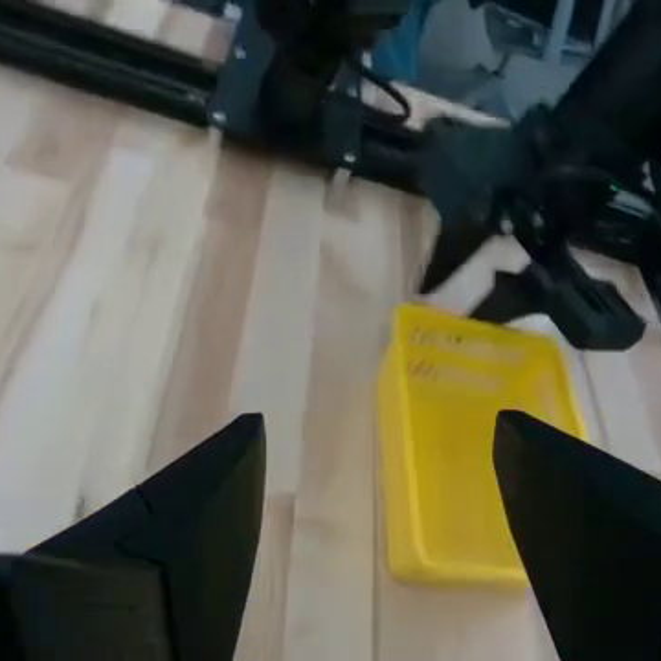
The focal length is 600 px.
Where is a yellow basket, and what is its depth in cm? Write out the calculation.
Location: (467, 441)
Endpoints: (474, 585), (486, 324)
Size in pixels = sqrt((486 - 474)^2 + (585 - 324)^2) = 261 px
Real size ≈ 15.0 cm
Distance = focal length * real size / size in pixels = 600 * 15.0 / 261 = 34.5 cm
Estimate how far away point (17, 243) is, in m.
0.35
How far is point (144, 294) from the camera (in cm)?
36.0
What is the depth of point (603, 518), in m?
0.07
